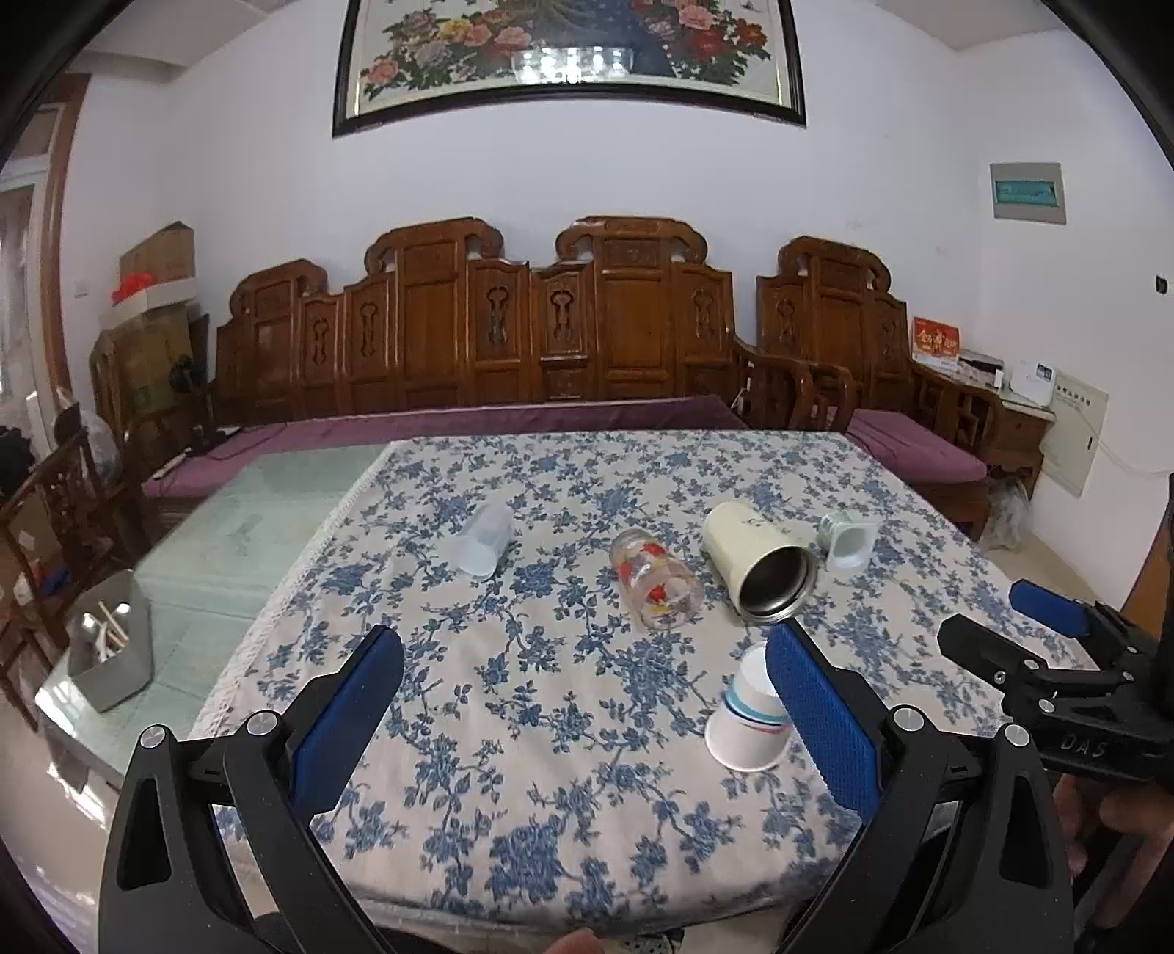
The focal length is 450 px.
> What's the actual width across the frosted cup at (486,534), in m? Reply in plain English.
Approximately 0.052 meters.
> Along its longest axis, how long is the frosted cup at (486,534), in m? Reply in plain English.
Estimated 0.090 meters.
